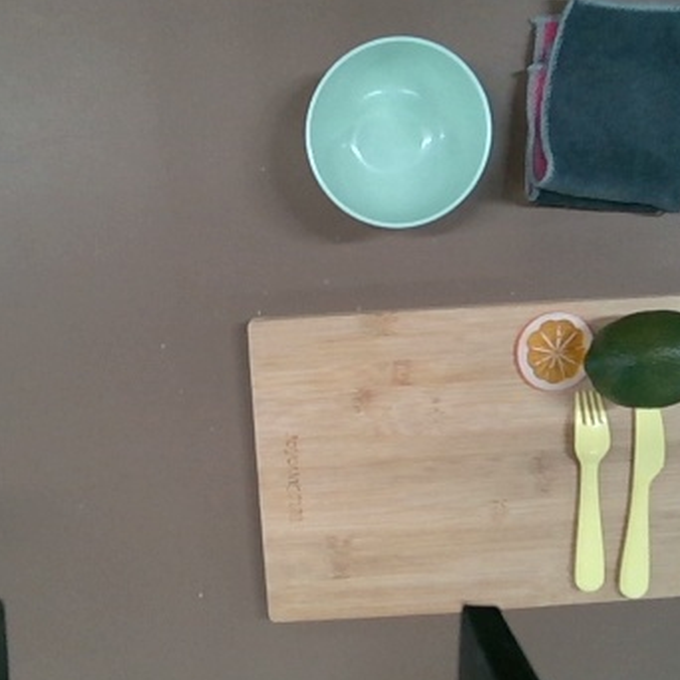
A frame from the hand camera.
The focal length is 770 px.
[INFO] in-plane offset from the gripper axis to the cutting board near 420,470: 4.4 inches to the right / 3.3 inches down.
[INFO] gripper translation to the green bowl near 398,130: 3.5 inches to the right / 6.4 inches up / 15.3 inches forward.
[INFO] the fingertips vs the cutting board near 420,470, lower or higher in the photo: Lower.
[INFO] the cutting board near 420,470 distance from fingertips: 16.9 inches.
